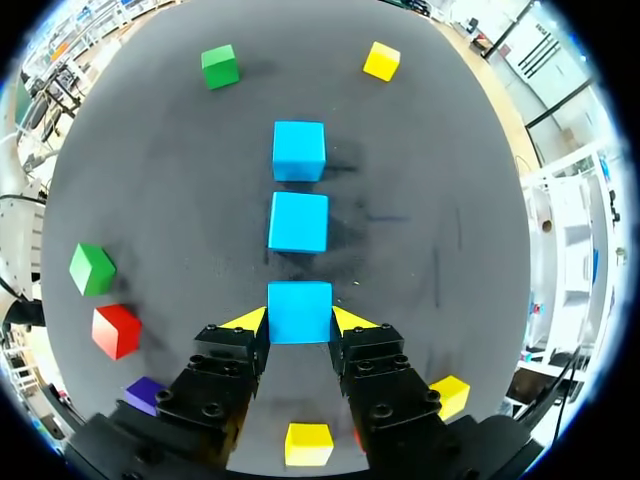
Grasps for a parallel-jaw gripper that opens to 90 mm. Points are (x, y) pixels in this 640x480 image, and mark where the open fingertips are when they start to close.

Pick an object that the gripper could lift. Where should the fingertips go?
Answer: [[259, 157], [335, 160]]

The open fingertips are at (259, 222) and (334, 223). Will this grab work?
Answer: Yes

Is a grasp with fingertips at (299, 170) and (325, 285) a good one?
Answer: No

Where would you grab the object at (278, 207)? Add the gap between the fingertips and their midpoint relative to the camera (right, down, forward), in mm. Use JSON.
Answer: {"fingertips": [[255, 225], [338, 229]], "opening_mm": 52, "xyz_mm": [-5, -3, 131]}

